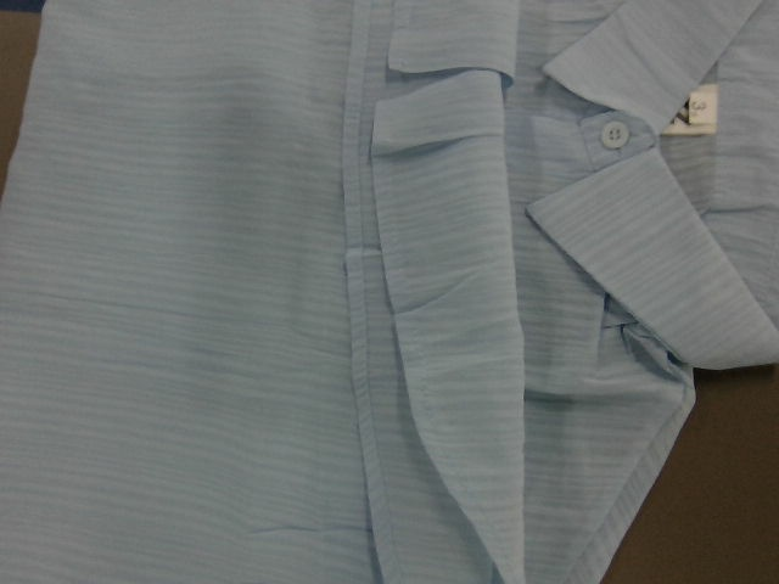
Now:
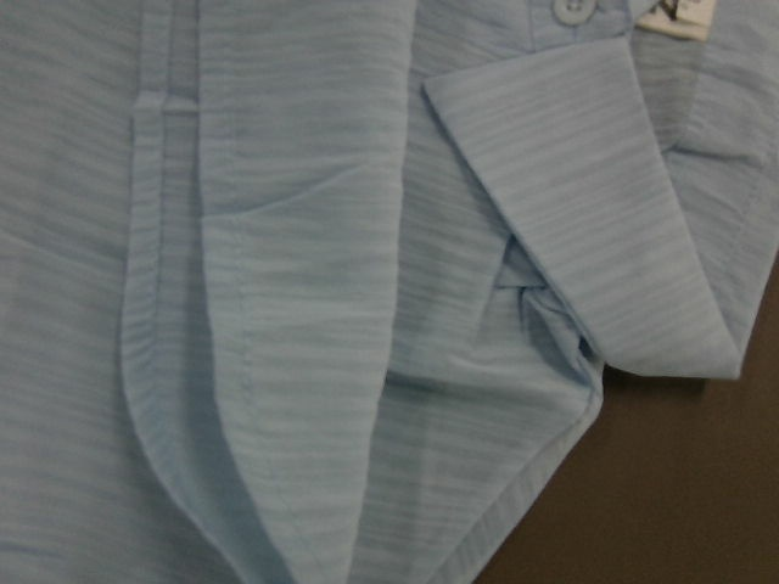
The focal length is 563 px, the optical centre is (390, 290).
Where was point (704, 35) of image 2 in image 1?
[713, 130]
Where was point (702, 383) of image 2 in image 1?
[772, 368]
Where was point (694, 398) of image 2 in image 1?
[762, 378]
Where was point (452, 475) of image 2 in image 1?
[600, 455]
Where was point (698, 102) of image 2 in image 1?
[718, 177]
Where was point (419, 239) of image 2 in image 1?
[546, 306]
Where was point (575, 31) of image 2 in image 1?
[619, 151]
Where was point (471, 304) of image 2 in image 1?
[589, 342]
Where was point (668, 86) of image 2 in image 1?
[694, 171]
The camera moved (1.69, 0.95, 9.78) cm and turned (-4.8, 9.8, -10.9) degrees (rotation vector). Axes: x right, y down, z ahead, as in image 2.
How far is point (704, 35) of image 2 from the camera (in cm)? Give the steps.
Match in image 1: (713, 130)
Lens distortion: small
Corrected for the turn = (713, 130) rotated by (4.8, -9.8, 10.9) degrees = (628, 145)
Disparity in y = 145 - 35 = 110 px
Pixels from centre = 145 - 290 = -145 px
Depth = (focal length * move down - pixels from centre * move ahead) / disparity = (563 * 0.95 - (-145) * 9.78) / 110 = (534.85 - (-1418.1)) / 110 = 1952.95 / 110 = 17.8 cm
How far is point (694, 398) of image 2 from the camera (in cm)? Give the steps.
Match in image 1: (762, 378)
Lens distortion: small
Corrected for the turn = (762, 378) rotated by (4.8, -9.8, 10.9) degrees = (617, 378)
Disparity in x = 617 - 694 = -77 px
Pixels from centre = 617 - 390 = 227 px
Depth = (focal length * move right - pixels from centre * move ahead) / disparity = (563 * 1.69 - 227 * 9.78) / (-77) = (951.47 - 2220.06) / (-77) = -1268.59 / (-77) = 16.5 cm
